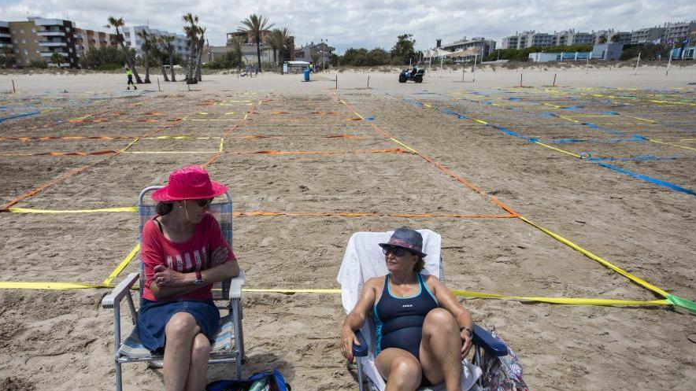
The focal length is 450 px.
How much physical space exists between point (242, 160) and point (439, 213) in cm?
438

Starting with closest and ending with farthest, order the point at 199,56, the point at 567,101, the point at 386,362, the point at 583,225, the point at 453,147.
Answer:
the point at 386,362
the point at 583,225
the point at 453,147
the point at 567,101
the point at 199,56

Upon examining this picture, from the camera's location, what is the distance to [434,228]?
17.4 feet

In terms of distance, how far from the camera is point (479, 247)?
483 cm

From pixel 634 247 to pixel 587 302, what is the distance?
155cm

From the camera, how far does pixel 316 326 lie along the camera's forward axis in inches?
133

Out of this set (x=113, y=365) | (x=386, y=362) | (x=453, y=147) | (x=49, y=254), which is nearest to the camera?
(x=386, y=362)

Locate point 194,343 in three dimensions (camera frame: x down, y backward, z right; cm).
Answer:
(77, -227, -81)

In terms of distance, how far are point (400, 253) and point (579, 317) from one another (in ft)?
6.10

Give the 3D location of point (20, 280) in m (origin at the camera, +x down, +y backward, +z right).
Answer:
(0.76, -3.81, -2.95)

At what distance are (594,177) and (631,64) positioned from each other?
63019 millimetres

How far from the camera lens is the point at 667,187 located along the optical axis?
279 inches

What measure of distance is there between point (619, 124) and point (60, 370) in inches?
581

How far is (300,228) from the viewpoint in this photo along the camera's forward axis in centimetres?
526

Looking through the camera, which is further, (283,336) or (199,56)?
(199,56)

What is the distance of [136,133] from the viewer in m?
11.8

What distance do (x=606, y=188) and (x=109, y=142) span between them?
10157 millimetres

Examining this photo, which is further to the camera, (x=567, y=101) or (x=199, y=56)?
(x=199, y=56)

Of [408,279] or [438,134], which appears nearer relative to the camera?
[408,279]

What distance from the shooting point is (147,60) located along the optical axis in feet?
132

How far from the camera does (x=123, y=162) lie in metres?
8.33

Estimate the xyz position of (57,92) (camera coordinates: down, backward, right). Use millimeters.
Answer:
(-6767, -28455, -19061)

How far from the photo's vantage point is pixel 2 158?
855cm
